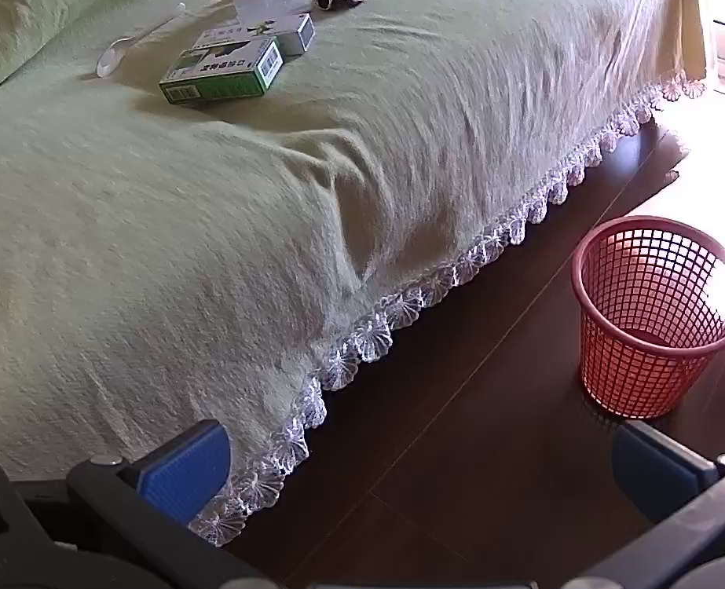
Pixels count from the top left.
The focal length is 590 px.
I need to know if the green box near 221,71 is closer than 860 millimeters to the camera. yes
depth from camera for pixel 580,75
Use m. approx. 0.763 meters
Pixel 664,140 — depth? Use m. approx. 1.147 meters
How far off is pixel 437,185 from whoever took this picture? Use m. approx. 0.546 meters
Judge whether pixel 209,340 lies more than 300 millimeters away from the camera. yes
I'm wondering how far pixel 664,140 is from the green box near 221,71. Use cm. approx. 103.4 centimeters
